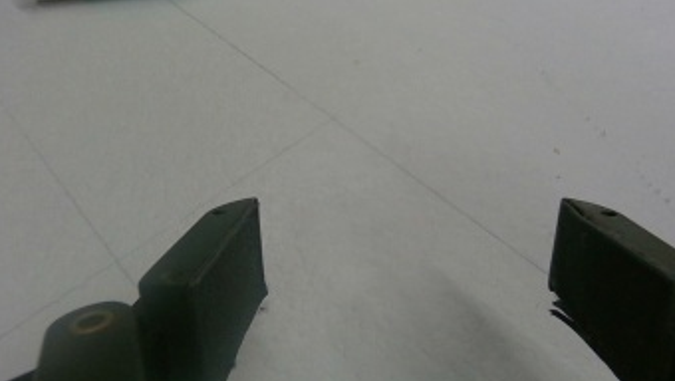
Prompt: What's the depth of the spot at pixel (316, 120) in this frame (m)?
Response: 0.179 meters

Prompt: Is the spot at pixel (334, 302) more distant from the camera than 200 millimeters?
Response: no

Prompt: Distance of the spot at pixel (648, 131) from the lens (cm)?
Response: 16.8 centimeters

